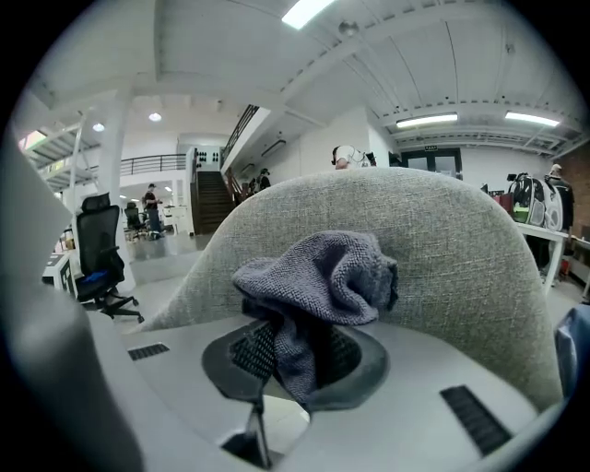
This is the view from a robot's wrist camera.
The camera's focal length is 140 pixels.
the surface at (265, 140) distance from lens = 12.0 ft
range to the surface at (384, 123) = 7.7 ft
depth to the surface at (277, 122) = 9.4 ft
